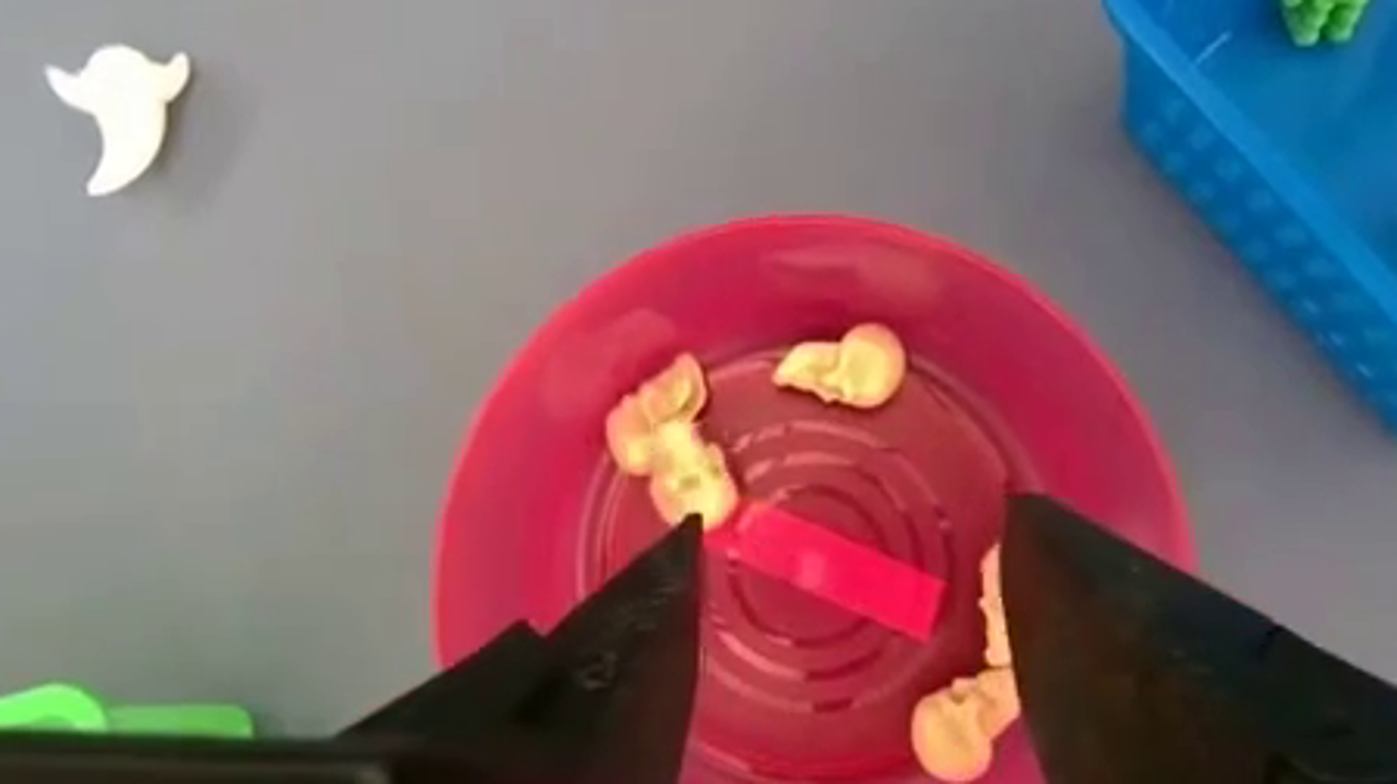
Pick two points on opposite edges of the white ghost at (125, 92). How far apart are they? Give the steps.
Actual size ≈ 2.6 cm
Opposite edges: (110, 48), (150, 162)
Size in the image = √((150 - 110)² + (162 - 48)²) = 121 px
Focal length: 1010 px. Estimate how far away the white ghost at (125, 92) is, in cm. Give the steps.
Depth = focal length · actual size / size in the image = 1010 · 2.6 / 121 = 21.7 cm
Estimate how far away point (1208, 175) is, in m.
0.17
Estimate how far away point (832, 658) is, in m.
0.19
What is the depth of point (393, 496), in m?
0.21
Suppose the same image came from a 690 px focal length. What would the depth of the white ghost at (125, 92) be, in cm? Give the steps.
Depth = focal length · actual size / size in the image = 690 · 2.6 / 121 = 14.8 cm
